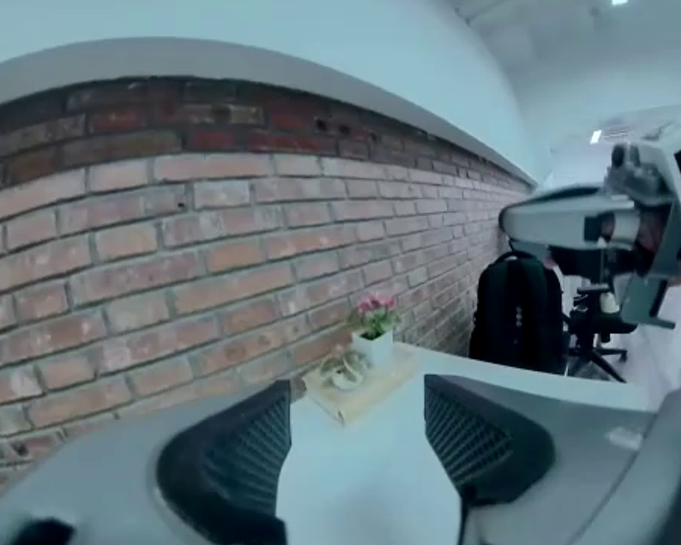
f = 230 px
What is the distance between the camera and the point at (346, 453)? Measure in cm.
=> 30.8
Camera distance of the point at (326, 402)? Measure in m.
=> 0.399
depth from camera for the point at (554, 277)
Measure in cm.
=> 61.1
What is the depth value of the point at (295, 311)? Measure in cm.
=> 48.4
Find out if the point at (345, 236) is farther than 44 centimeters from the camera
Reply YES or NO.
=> YES
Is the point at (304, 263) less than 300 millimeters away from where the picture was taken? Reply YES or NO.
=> NO
